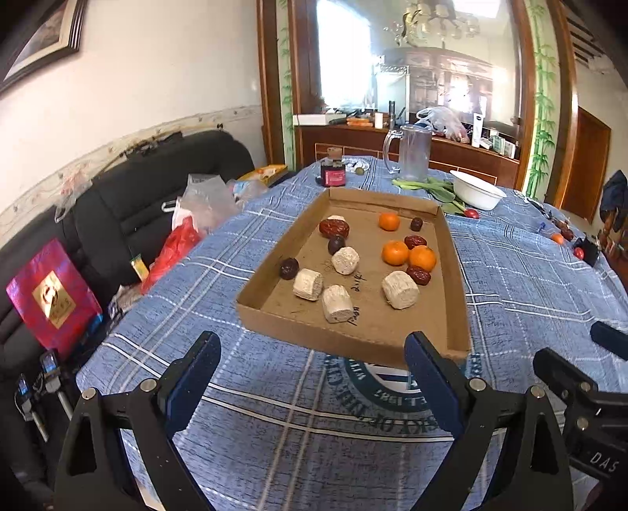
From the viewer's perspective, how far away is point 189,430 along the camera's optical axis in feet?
0.441

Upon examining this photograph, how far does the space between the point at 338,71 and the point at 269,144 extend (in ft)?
2.182

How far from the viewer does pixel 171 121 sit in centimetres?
100.4

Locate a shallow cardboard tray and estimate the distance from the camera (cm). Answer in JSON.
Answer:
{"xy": [377, 315], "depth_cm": 23.1}

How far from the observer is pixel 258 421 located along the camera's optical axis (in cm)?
14.8

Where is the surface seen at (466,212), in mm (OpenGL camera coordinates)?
(293, 100, -386)

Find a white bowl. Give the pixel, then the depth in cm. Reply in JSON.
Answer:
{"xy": [475, 195], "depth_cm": 41.6}

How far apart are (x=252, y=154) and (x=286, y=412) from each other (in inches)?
65.24

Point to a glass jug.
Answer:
(412, 157)

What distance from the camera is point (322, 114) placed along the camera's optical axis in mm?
1061

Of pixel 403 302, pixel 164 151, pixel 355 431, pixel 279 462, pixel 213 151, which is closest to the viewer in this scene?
pixel 279 462

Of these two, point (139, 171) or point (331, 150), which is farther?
point (139, 171)

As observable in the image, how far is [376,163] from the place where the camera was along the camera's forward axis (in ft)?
2.220

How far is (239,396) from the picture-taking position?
165mm

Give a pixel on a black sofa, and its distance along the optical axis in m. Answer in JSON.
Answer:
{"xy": [157, 189], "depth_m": 0.878}

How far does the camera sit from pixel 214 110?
3.986 ft

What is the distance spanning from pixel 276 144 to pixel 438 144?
1.043 metres

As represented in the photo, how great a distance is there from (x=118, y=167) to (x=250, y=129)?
1.005 metres

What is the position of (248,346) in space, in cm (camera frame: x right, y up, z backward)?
(-5.9, -7.6, -20.8)

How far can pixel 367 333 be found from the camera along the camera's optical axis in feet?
0.703

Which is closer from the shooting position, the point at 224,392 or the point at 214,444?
the point at 214,444

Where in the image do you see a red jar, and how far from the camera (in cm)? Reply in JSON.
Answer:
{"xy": [334, 173], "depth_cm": 50.8}
